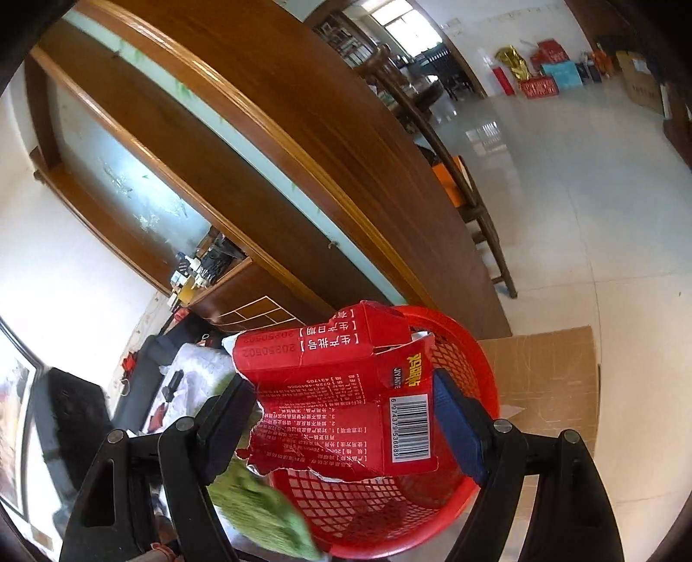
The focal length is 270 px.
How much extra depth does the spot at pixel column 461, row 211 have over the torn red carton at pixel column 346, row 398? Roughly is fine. 642 mm
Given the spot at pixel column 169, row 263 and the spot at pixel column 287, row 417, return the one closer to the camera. The spot at pixel column 287, row 417
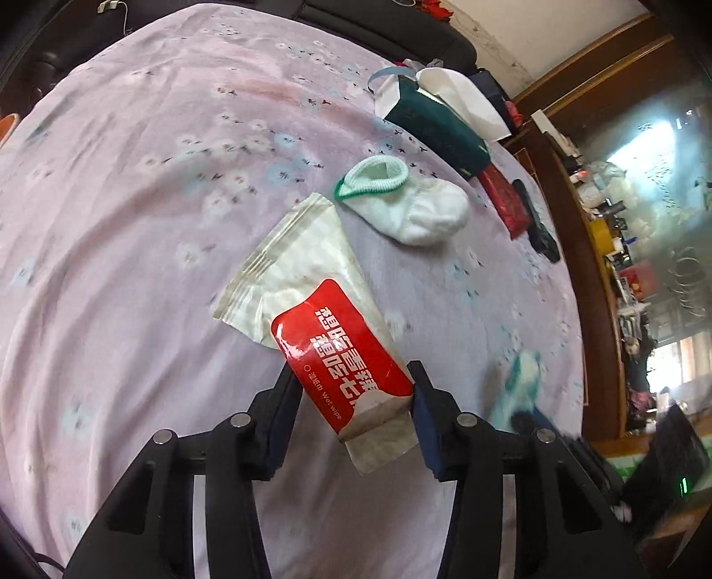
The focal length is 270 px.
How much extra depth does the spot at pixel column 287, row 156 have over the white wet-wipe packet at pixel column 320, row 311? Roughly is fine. 84 mm
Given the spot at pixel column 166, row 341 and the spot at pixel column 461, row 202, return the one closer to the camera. The spot at pixel column 166, row 341
